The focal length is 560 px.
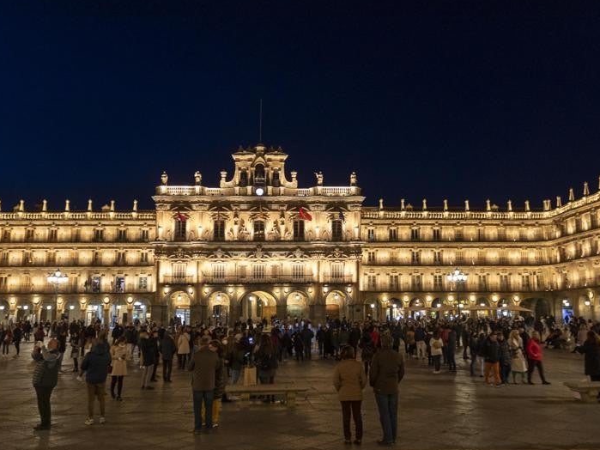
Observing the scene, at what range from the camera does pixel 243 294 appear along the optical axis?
181 feet

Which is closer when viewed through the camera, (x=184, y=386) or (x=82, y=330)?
(x=184, y=386)

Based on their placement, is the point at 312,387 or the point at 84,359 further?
the point at 312,387

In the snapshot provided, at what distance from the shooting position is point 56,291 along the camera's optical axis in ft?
185

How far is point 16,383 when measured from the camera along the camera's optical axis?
49.7ft

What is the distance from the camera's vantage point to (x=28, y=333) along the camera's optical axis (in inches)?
1357

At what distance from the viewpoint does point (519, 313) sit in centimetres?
6316

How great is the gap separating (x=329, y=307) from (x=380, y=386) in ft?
158

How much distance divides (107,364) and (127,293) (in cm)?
5180

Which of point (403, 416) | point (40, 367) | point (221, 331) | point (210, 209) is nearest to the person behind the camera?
point (40, 367)

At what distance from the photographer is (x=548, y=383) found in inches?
627

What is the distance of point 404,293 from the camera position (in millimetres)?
62323

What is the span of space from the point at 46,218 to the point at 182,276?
18.6m

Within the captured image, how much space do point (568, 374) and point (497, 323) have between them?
11.6 metres

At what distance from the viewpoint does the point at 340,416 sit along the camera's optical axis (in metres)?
10.8

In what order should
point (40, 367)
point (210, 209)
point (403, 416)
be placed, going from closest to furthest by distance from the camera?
point (40, 367) < point (403, 416) < point (210, 209)

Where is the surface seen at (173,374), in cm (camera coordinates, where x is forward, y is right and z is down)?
(1771, -407, 482)

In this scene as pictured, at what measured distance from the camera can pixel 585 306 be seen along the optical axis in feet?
187

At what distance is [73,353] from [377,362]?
16.4 metres

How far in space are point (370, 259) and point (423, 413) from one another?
52.7 m

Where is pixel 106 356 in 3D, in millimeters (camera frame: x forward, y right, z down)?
(9751, -3473, 2358)

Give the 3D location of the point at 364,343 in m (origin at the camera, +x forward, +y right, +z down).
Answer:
(19.45, 2.15, 4.05)

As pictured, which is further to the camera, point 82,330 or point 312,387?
point 82,330
